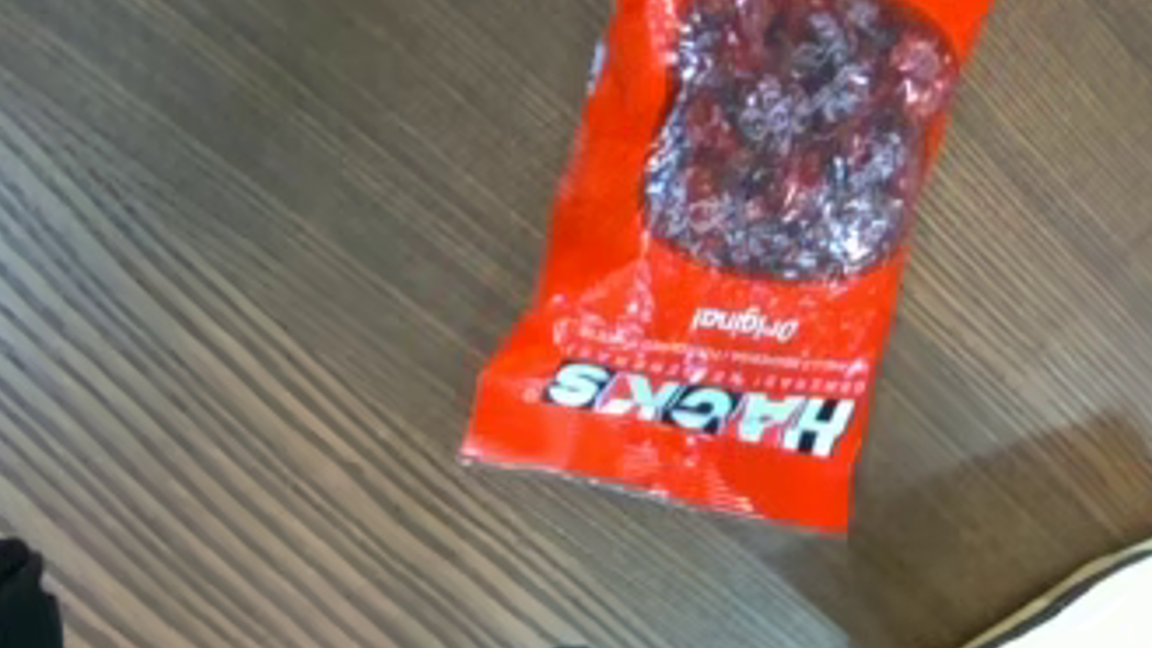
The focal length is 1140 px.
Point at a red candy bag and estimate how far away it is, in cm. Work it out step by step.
Position in the image: (674, 387)
Edge pixels: (572, 159), (900, 248)
Size in the image = √((900 − 572)² + (248 − 159)²) = 340 px
Real size ≈ 8.9 cm
Depth = focal length × real size / size in the image = 1140 × 8.9 / 340 = 29.8 cm
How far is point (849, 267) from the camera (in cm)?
29.6
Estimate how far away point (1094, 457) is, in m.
0.354
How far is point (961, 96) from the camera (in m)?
0.324
